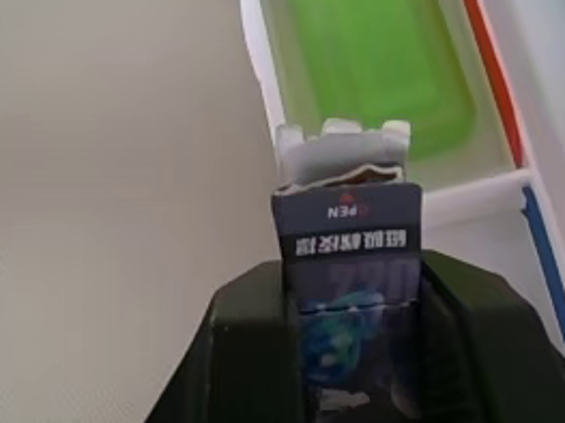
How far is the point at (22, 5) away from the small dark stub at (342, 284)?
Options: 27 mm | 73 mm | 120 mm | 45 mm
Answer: 120 mm
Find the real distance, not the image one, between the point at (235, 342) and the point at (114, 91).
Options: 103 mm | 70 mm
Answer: 103 mm
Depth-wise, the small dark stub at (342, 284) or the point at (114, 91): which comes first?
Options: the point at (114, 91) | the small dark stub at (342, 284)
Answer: the small dark stub at (342, 284)
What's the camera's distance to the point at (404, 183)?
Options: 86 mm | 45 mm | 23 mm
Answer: 86 mm
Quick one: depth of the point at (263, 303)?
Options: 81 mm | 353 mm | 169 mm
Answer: 81 mm
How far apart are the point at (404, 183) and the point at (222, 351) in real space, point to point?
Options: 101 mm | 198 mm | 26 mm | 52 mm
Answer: 26 mm
